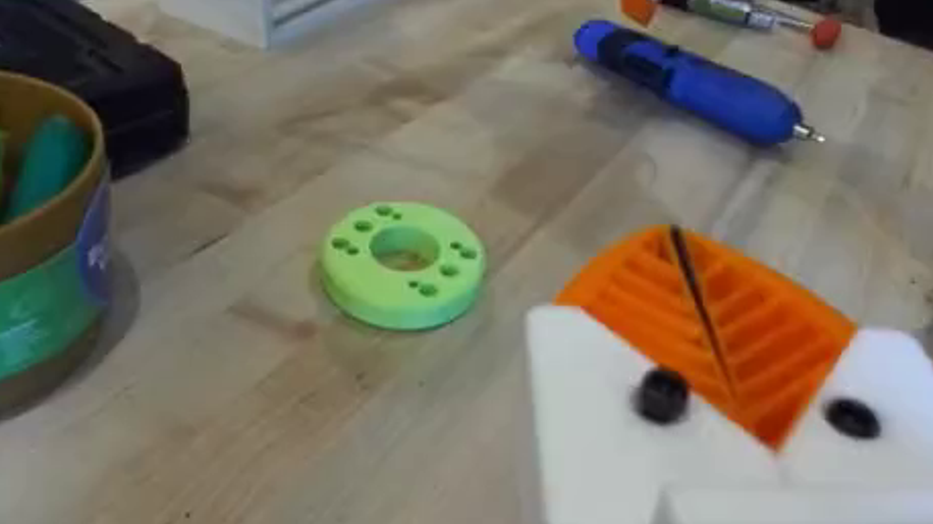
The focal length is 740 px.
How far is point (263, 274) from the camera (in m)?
0.40
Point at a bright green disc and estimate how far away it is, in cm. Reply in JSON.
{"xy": [402, 259], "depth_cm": 41.8}
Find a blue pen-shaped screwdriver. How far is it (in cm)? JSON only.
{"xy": [709, 90], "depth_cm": 59.0}
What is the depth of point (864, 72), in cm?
75.4
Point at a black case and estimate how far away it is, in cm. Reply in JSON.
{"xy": [13, 25], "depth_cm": 45.1}
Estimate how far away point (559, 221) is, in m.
0.48
